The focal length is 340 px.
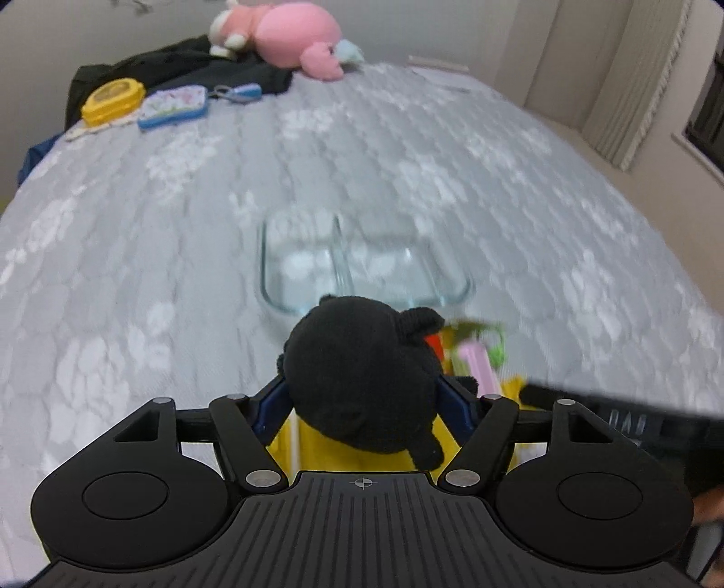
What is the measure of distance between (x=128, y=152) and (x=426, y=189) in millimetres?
533

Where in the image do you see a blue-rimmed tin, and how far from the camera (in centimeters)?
(174, 106), 52.8 centimeters

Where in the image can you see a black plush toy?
(362, 375)

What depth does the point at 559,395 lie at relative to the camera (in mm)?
181

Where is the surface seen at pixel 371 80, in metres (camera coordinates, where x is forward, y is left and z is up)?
(0.857, -0.026, 0.642)

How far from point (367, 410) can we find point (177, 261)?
0.307 m

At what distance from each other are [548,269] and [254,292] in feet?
1.249

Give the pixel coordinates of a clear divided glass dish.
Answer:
(267,276)

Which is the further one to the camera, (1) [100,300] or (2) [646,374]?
(2) [646,374]

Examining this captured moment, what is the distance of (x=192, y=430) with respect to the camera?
83mm

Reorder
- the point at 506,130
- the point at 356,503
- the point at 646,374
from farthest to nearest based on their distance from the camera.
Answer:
the point at 506,130 > the point at 646,374 > the point at 356,503

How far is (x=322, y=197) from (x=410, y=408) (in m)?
0.369

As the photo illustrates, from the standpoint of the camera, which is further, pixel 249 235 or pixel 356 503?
pixel 249 235

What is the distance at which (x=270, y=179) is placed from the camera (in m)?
0.451

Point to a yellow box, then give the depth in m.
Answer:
[113,97], 0.514 m

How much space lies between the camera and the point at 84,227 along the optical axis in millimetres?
342

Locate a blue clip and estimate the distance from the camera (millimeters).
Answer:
[239, 92], 600 millimeters

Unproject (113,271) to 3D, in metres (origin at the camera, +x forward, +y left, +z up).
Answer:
(0.309, 0.283, 0.030)

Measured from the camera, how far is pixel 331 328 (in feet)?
0.418

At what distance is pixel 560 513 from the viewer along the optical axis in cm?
4.5

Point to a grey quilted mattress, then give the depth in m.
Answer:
[497, 180], 0.558 m

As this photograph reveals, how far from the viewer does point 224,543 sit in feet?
0.135

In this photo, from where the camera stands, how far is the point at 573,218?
53.3 centimetres
